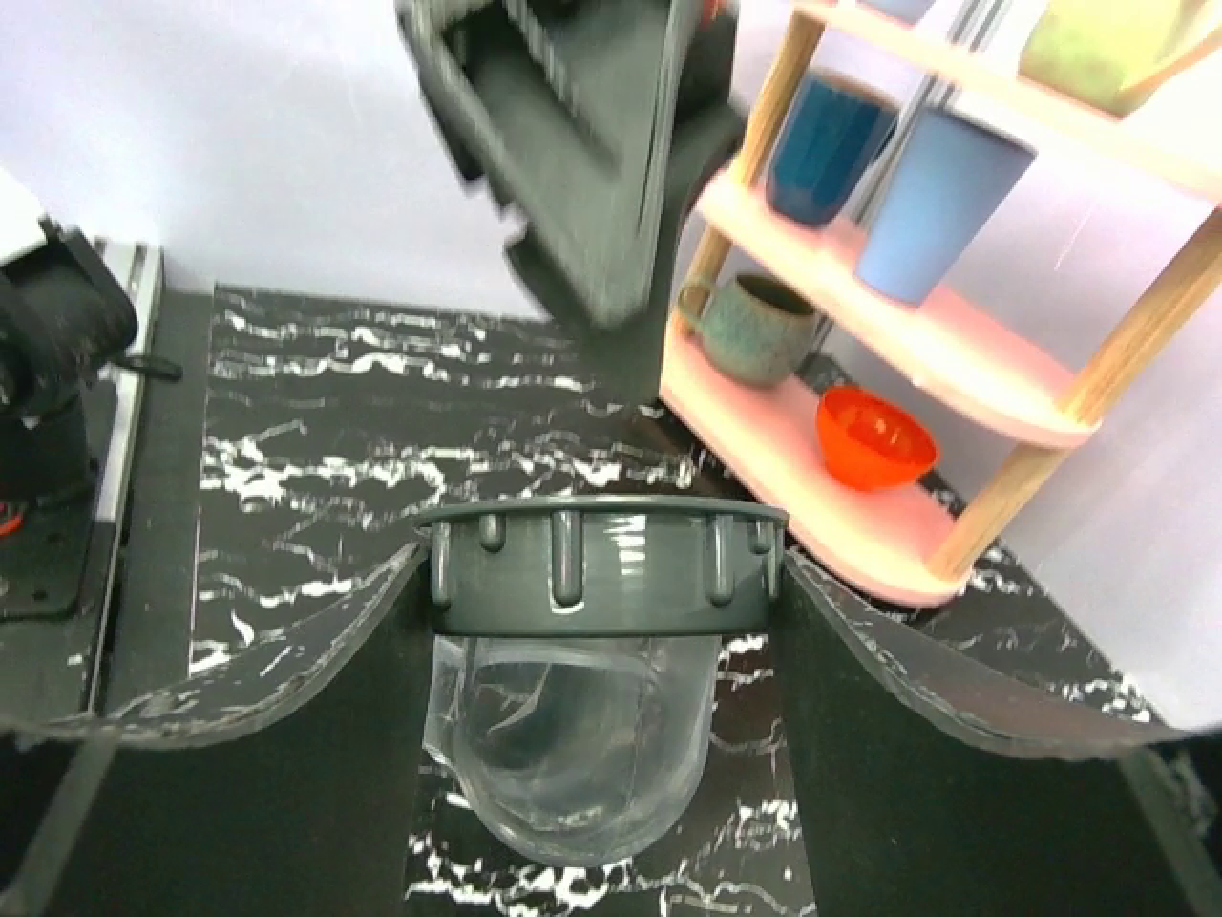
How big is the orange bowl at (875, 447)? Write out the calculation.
Real size ≈ 9.9 cm
Edges: (815, 417), (924, 472)
Size in the image = sqrt((924 - 815)^2 + (472 - 417)^2) = 122 px
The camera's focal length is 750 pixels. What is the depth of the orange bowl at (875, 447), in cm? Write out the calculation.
Distance = focal length * real size / size in the image = 750 * 9.9 / 122 = 60.9 cm
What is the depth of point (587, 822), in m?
0.125
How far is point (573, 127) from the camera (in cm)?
17.4
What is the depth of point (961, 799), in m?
0.066
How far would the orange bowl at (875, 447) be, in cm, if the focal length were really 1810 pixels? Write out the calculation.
Distance = focal length * real size / size in the image = 1810 * 9.9 / 122 = 146.9 cm
